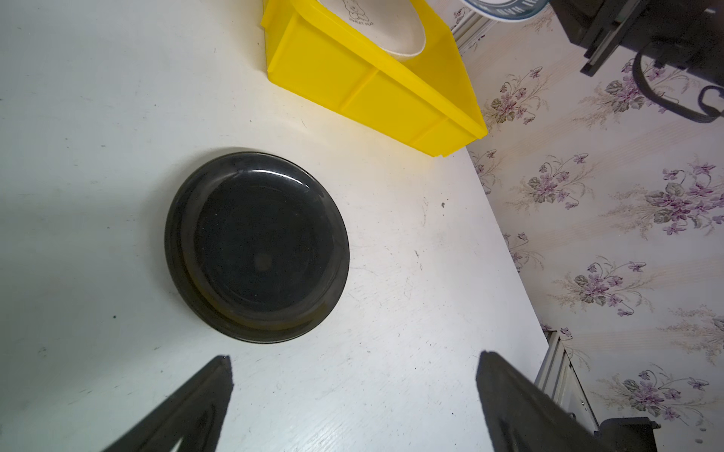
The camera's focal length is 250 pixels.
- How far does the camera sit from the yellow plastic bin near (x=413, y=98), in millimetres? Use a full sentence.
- Relative to the camera, the yellow plastic bin near (x=413, y=98) sits at a depth of 330 mm.
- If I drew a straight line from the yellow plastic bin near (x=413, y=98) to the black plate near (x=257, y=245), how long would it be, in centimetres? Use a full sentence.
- Between the yellow plastic bin near (x=413, y=98) and the black plate near (x=257, y=245), the distance is 25.9 cm.
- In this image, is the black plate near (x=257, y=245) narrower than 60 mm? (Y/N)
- N
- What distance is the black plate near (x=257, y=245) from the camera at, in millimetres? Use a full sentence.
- The z-distance from the camera to the black plate near (x=257, y=245) is 212 mm.
